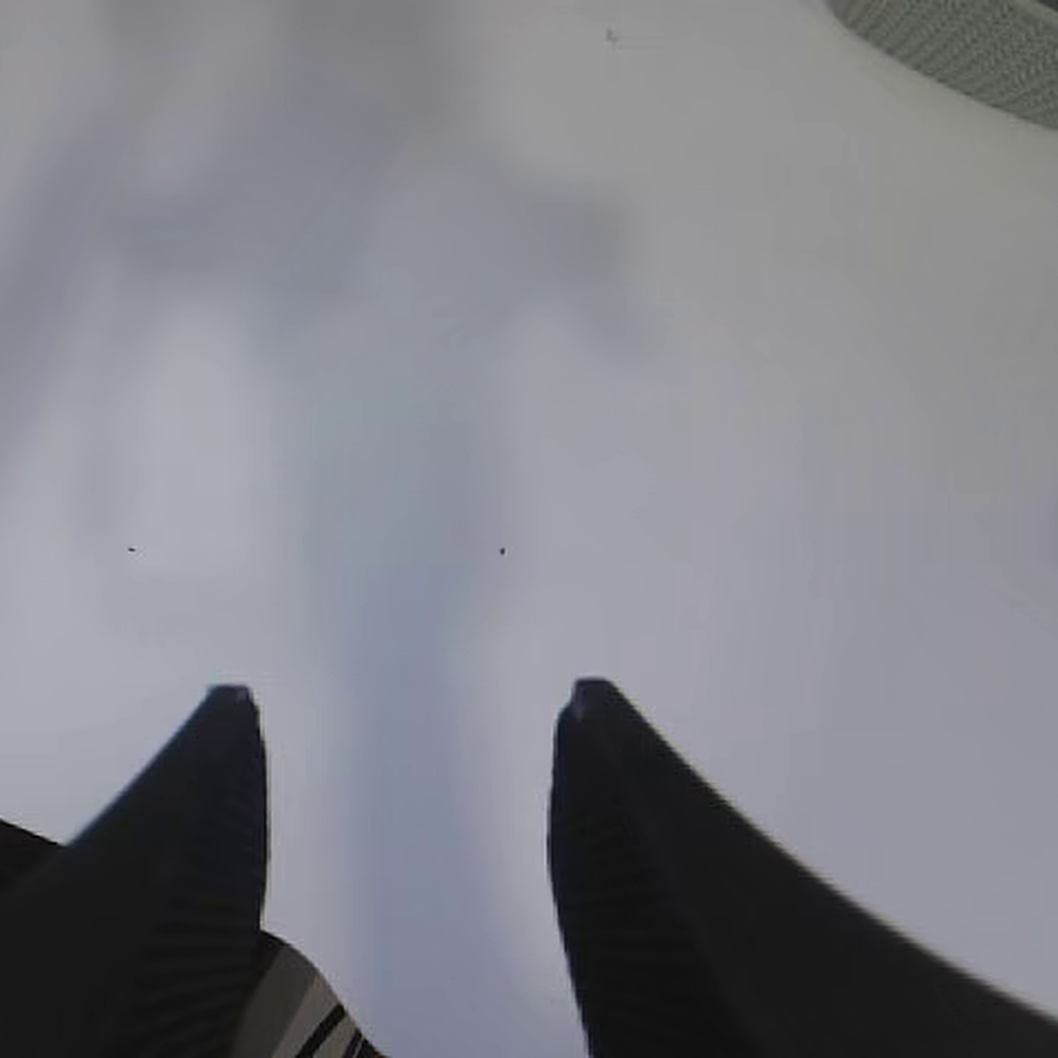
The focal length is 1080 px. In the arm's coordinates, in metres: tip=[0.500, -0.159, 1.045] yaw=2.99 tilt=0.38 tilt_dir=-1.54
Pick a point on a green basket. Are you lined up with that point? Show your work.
Green basket: at (1030, 56)
Going straight down, the gripper lands at: (445, 526)
Error right in the picture: about 0.176 m
Error up in the picture: about 0.142 m
Picture right, in the arm's axes = (cos(yaw), sin(yaw)) = (cos(2.99), sin(2.99)) = (-0.989, 0.151)
Picture up, in the arm's axes = (-sin(yaw), cos(yaw)) = (-0.151, -0.989)
Move = error right * picture right + error up * picture up = 0.176 * (-0.989, 0.151) + 0.142 * (-0.151, -0.989) = (-0.196, -0.114) m
Goal = tip + move = (0.500, -0.159) + (-0.196, -0.114) = (0.304, -0.273) m
Distance to move = sqrt((-0.196)^2 + (-0.114)^2) = 0.227 m
Lined up (within 0.02 m)? 0.227 >= 0.02, so no
